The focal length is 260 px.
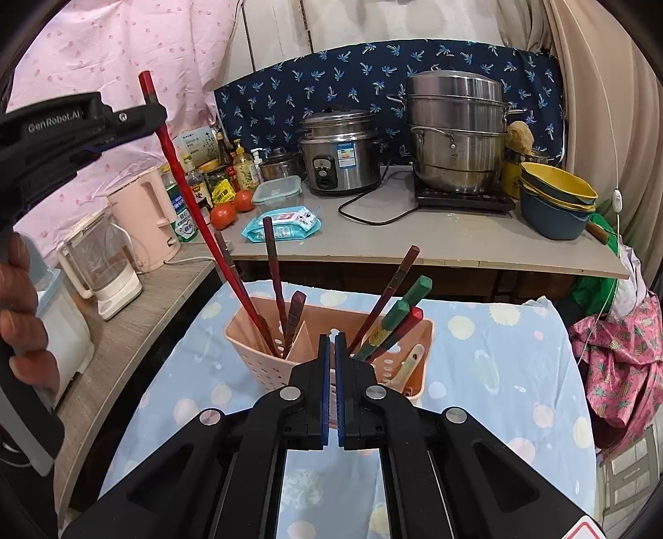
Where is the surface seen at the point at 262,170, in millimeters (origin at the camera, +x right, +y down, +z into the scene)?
(-281, -428, 924)

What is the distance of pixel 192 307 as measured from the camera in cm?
51.3

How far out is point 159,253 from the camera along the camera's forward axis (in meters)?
0.556

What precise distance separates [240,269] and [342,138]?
453 mm

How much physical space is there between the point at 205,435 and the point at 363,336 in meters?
0.193

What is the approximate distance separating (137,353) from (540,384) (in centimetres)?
64.4

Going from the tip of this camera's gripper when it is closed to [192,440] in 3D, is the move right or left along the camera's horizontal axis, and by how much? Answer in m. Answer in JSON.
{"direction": "left", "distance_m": 0.040}

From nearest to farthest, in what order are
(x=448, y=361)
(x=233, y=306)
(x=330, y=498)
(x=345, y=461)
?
1. (x=330, y=498)
2. (x=345, y=461)
3. (x=448, y=361)
4. (x=233, y=306)

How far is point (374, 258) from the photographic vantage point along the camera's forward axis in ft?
1.652

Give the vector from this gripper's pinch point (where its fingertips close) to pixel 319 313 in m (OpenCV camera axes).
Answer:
(-0.015, -0.003, 0.119)

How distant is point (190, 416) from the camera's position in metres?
0.288

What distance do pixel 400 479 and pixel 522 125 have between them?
2.839 feet

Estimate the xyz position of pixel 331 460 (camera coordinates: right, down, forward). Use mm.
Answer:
(-2, 207, 241)

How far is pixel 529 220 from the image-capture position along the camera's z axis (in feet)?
1.685

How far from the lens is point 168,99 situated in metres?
0.643

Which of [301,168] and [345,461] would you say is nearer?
[345,461]

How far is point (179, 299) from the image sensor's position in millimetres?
446

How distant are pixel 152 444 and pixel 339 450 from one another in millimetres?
278

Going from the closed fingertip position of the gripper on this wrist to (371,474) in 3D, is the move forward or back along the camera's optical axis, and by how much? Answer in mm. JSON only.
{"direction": "forward", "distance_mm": 92}

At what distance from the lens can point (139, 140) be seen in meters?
0.595

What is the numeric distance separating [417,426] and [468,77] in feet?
2.112

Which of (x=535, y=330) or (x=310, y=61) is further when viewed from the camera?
(x=310, y=61)

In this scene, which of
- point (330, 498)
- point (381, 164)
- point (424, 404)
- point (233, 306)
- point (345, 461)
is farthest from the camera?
point (381, 164)

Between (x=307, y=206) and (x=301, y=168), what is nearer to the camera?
(x=307, y=206)

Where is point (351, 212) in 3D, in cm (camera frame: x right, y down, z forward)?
(4.9, -17.6, 66.7)

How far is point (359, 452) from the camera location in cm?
24.4

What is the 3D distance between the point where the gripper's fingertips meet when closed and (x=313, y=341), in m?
0.146
